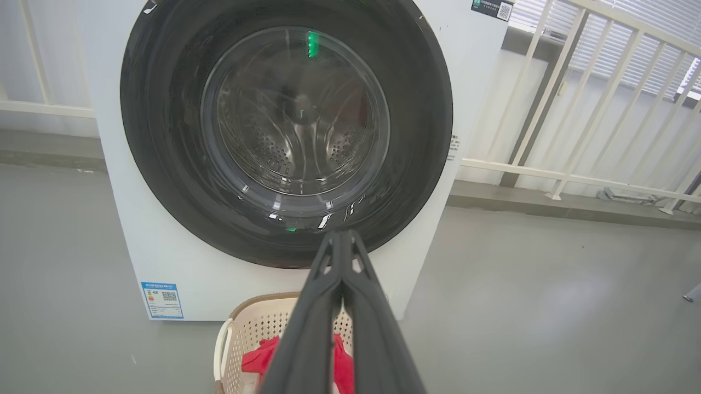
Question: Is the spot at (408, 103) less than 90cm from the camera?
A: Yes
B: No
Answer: A

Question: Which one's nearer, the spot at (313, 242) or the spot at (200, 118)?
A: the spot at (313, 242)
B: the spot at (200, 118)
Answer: B

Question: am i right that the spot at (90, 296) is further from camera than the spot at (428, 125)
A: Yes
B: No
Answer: A

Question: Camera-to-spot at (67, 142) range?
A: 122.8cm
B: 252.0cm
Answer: A

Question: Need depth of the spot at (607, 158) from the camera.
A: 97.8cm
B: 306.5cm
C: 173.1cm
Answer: C

